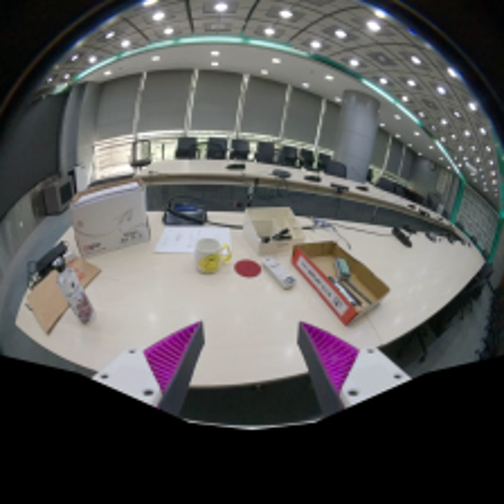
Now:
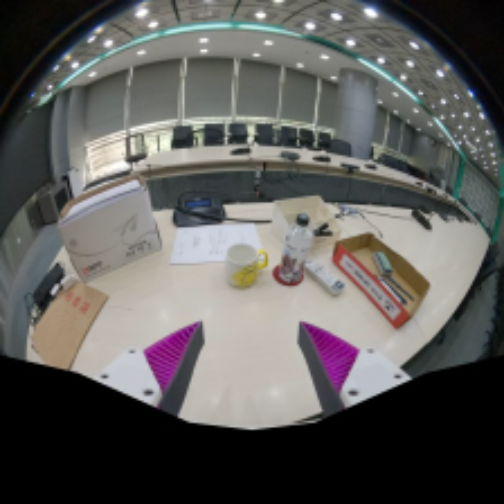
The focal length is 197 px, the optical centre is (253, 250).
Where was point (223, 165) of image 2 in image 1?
[219, 178]
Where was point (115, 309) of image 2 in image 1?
[105, 279]
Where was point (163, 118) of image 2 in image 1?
[170, 127]
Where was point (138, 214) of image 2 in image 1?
[134, 208]
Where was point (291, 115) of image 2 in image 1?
[294, 135]
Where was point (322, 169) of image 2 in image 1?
[311, 188]
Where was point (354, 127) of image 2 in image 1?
[352, 149]
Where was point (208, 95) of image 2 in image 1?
[214, 109]
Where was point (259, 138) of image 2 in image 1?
[259, 156]
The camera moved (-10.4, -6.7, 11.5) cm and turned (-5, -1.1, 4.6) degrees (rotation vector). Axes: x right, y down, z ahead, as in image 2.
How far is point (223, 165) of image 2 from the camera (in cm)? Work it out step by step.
Same point in image 1: (219, 178)
Lens distortion: too large to triangulate
Estimated depth ≈ 173.8 cm
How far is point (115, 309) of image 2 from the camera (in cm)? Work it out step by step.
Same point in image 1: (105, 279)
Lens distortion: too large to triangulate
Estimated depth ≈ 41.1 cm
